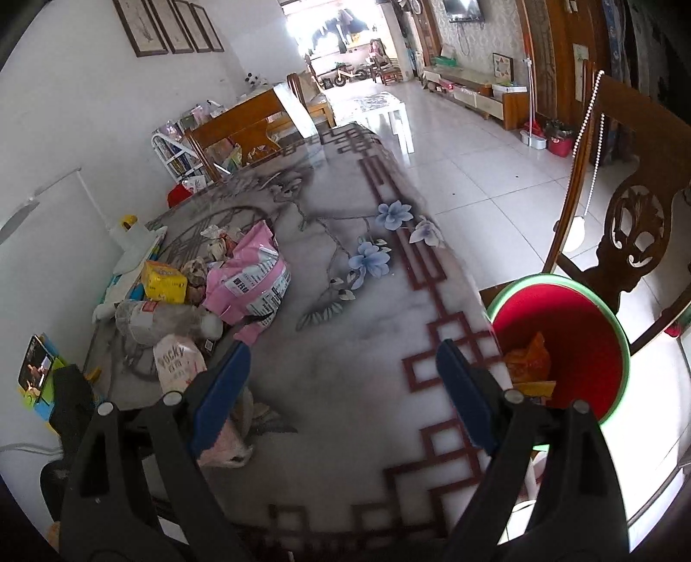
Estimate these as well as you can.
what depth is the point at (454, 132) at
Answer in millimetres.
Somewhere near 2039 millimetres.

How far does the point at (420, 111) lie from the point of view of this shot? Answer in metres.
I'd estimate 2.584 metres.

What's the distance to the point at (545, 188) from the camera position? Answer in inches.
I'd estimate 50.1 inches.

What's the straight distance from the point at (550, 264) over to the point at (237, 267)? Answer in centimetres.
Straight line: 69.8 centimetres.

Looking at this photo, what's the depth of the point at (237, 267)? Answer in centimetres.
The camera is 28.6 centimetres from the point at (237, 267).

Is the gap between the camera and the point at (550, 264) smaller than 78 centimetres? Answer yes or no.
yes

